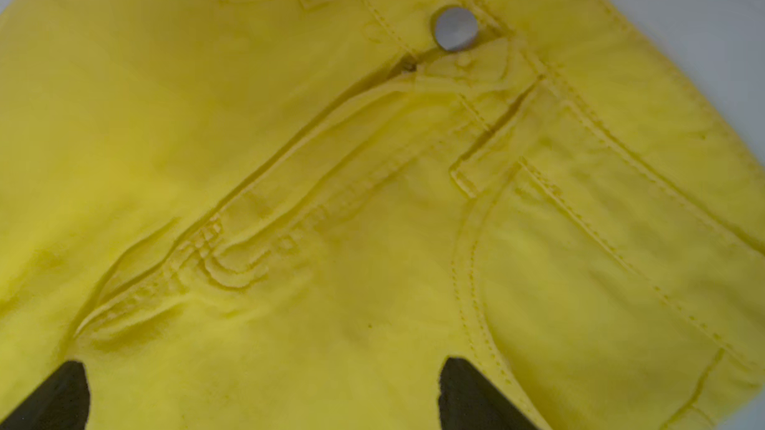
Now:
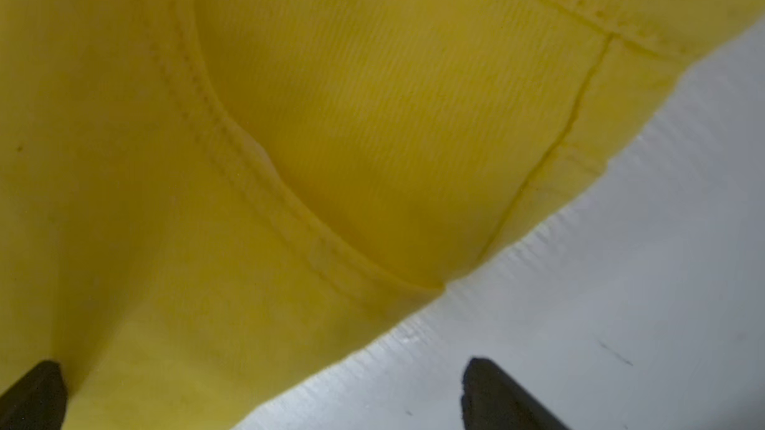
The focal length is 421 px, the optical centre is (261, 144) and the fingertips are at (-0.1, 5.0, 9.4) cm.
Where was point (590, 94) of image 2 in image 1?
[708, 381]
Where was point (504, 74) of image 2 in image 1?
[650, 346]
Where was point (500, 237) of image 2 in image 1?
out of view
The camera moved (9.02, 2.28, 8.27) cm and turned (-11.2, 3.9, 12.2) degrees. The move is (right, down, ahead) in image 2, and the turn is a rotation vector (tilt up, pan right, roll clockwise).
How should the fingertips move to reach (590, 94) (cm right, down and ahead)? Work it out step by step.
Match in image 1: (708, 381)
Lens distortion: small, but non-square pixels can throw off triangulation
Depth by eye ≈ 9.4 cm
Right of the camera = (x − centre x) × depth / focal length = (590 − 261) × 9.4 / 421 = 7.3 cm
Down from the camera = (y − centre y) × depth / focal length = (94 − 144) × 9.4 / 421 = -1.1 cm
From the fingertips = (right, down, depth) − fingertips = (7.3, -1.1, 9.4) − (-0.1, 5.0, 9.4) = (7.4, -6.1, 0.0) cm
Between the fingers? no
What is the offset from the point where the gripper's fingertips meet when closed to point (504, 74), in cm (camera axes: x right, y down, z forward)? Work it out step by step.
Match in image 1: (650, 346)
Lens distortion: small
Corrected for the turn = (650, 346) rotated by (11.2, -3.9, -12.2) degrees = (604, 172)
Disparity in x = 604 − 504 = 100 px
Pixels from centre = 604 − 261 = 343 px
Depth = (focal length × move right − pixels from centre × move ahead) / disparity = (421 × 9.02 − 343 × 8.27) / 100 = (3797.42 − 2836.61) / 100 = 960.81 / 100 = 9.6 cm
Right of the camera = (x − centre x) × depth / focal length = (504 − 261) × 9.6 / 421 = 5.5 cm
Down from the camera = (y − centre y) × depth / focal length = (74 − 144) × 9.6 / 421 = -1.6 cm
From the fingertips = (right, down, depth) − fingertips = (5.5, -1.6, 9.6) − (-0.1, 5.0, 9.4) = (5.6, -6.6, 0.2) cm
Between the fingers? no
